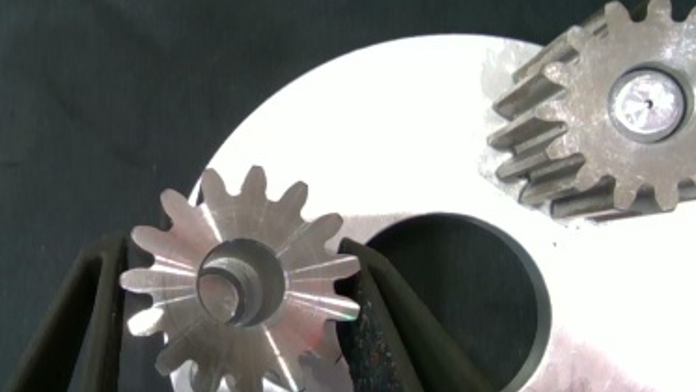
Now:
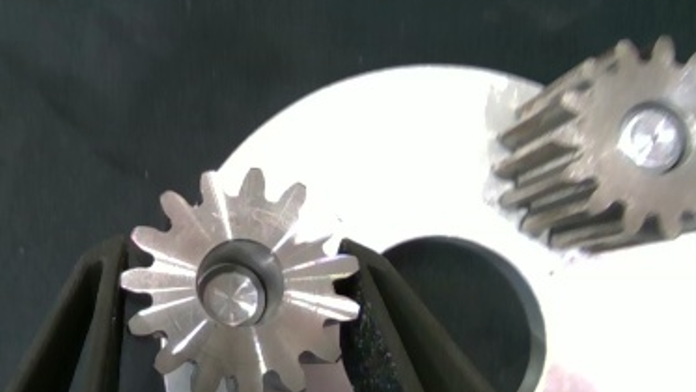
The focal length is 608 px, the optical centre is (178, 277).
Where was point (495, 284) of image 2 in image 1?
[499, 257]
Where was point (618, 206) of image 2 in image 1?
[608, 180]
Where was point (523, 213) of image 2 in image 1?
[522, 184]
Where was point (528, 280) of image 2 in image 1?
[531, 254]
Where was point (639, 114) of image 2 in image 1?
[631, 80]
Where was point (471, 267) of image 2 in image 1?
[473, 240]
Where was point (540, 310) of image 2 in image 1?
[544, 283]
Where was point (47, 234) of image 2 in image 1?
[63, 231]
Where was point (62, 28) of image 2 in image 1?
[63, 33]
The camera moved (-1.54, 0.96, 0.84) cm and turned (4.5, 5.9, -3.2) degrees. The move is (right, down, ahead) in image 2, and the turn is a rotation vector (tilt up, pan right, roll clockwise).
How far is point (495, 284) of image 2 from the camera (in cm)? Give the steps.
Same point in image 1: (499, 257)
Lens distortion: small
Corrected for the turn = (499, 257) rotated by (-4.5, -5.9, 3.2) degrees = (423, 320)
Parallax in x = 423 - 495 = -72 px
Pixels from centre = 423 - 178 = 245 px
Depth = (focal length * move right - pixels from centre * move ahead) / parallax = (608 * (-1.54) - 245 * 0.84) / (-72) = (-936.32 - 205.8) / (-72) = -1142.12 / (-72) = 15.9 cm
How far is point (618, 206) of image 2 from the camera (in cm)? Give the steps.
Same point in image 1: (608, 180)
Lens distortion: small
Corrected for the turn = (608, 180) rotated by (-4.5, -5.9, 3.2) degrees = (520, 254)
Parallax in x = 520 - 618 = -98 px
Pixels from centre = 520 - 178 = 342 px
Depth = (focal length * move right - pixels from centre * move ahead) / parallax = (608 * (-1.54) - 342 * 0.84) / (-98) = (-936.32 - 287.28) / (-98) = -1223.6 / (-98) = 12.5 cm
